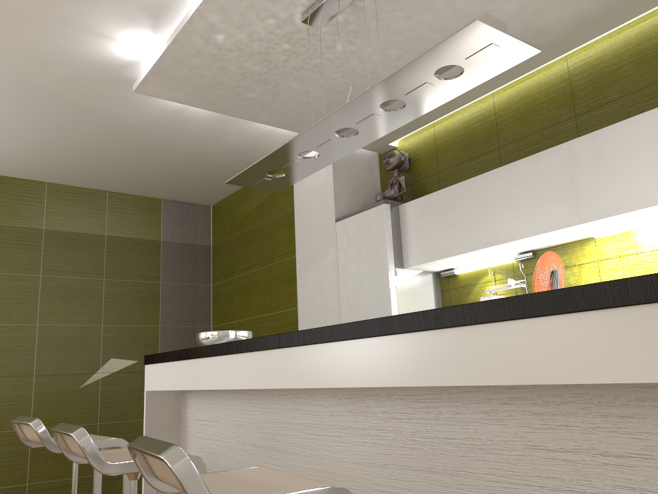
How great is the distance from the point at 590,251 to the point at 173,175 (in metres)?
3.47

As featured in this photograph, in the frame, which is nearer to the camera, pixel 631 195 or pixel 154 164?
pixel 631 195

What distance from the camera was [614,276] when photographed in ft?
9.64

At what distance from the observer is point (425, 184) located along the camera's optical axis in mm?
4108

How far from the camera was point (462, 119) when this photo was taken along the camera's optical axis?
12.7 feet

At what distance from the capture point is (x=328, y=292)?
13.6 feet

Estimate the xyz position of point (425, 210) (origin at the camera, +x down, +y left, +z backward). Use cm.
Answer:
(-23, -61, -362)

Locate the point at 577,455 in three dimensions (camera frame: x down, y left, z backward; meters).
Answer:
(0.49, -0.59, -1.35)

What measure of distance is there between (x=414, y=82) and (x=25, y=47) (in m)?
2.22

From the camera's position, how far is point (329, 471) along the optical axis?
2.10 metres

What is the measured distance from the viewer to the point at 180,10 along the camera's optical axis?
2796mm

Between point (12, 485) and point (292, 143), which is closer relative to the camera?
point (292, 143)

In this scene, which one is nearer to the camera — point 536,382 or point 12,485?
point 536,382

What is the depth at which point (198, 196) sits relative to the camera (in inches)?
222

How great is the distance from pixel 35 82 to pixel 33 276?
204cm

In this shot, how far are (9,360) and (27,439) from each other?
7.18ft

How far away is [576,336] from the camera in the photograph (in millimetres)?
1160

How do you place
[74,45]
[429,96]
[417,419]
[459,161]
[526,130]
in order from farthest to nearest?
1. [459,161]
2. [526,130]
3. [74,45]
4. [429,96]
5. [417,419]

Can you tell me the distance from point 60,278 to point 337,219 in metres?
2.57

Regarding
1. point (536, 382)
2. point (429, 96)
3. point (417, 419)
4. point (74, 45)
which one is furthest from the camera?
point (74, 45)

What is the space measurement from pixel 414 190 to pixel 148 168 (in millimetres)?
2271

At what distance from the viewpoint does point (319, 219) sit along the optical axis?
434 centimetres

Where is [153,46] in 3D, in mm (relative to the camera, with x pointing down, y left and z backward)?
(-1083, 951, -3084)
